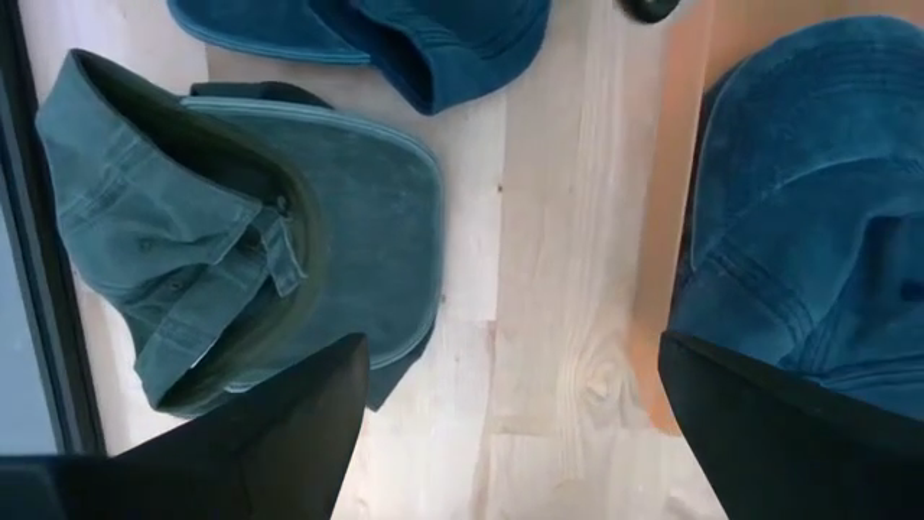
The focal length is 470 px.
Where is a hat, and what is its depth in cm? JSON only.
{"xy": [249, 208], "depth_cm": 23.4}
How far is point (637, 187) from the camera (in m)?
0.30
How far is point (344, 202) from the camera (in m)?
0.28
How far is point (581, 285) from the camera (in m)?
0.32
